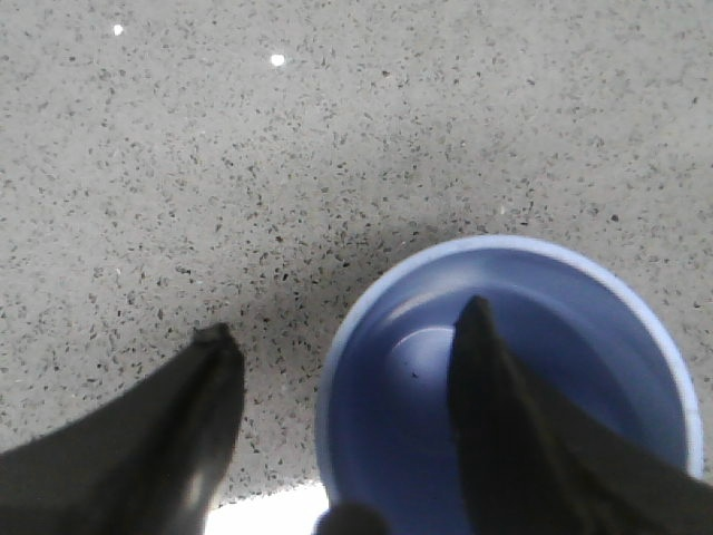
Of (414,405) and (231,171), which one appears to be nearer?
(414,405)

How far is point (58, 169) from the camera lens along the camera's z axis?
239mm

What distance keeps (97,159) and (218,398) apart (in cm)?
17.9

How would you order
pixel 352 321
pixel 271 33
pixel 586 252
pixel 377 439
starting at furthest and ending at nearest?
pixel 271 33 → pixel 586 252 → pixel 377 439 → pixel 352 321

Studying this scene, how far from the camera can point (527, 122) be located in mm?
238

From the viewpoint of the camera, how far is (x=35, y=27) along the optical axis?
0.255 meters

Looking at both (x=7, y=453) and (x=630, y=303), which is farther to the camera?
(x=630, y=303)

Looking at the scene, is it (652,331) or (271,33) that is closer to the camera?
(652,331)

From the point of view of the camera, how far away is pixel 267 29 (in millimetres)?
252

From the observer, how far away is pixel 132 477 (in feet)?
0.227

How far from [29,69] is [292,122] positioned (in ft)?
0.404

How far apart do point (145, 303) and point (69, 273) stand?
35mm

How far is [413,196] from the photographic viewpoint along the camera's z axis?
0.762ft

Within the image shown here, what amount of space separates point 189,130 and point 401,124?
3.67 inches

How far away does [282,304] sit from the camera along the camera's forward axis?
0.734 ft

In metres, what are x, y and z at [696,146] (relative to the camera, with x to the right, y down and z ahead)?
(0.144, -0.041, 0.234)

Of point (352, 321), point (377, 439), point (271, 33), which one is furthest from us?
point (271, 33)

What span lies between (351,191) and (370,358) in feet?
0.232

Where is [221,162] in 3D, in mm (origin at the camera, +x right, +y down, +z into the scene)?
(-59, -35, 238)

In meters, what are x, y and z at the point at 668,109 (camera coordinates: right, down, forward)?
(0.135, -0.057, 0.238)

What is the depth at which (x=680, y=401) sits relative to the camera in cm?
11.2

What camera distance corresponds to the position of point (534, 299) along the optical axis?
14.8 cm

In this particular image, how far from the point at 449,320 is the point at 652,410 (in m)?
0.100
